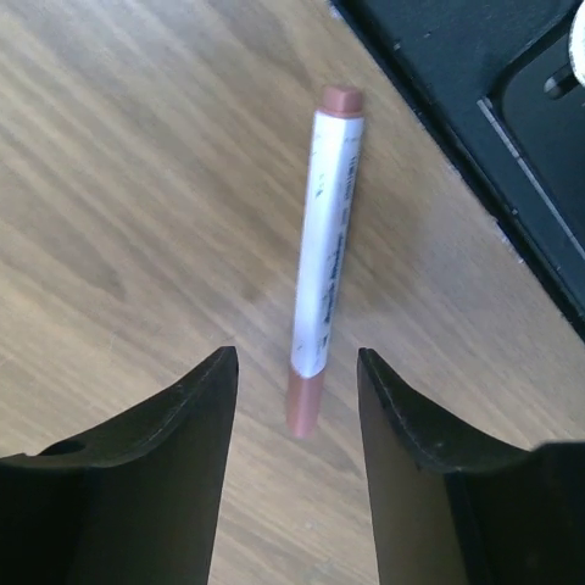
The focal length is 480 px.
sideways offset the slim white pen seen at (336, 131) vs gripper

right: 1.2 cm

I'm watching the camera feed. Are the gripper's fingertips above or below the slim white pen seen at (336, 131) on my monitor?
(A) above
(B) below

B

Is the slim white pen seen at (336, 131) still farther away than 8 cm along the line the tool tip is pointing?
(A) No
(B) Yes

A

